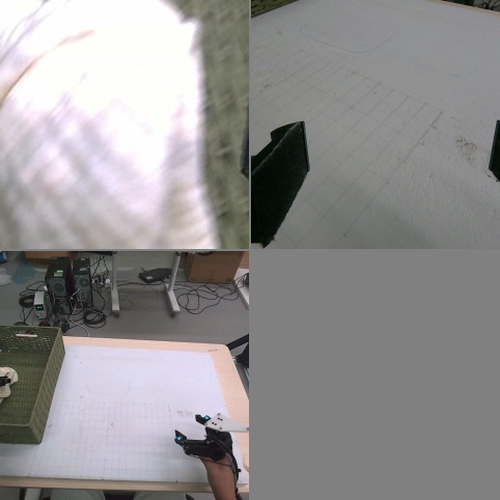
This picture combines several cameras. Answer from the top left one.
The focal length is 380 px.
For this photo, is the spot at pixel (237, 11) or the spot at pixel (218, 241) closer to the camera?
the spot at pixel (218, 241)
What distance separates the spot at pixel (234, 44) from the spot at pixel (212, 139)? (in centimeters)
5.1 cm
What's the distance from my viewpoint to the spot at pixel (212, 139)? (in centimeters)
17.6 cm
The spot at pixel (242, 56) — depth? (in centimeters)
19.1 cm
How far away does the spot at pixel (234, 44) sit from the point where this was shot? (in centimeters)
19.3 cm
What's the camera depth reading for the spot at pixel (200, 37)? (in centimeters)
19.3 cm
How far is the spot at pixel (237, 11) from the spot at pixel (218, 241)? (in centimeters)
11.3 cm
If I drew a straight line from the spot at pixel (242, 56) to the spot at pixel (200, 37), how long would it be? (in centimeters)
2.2 cm
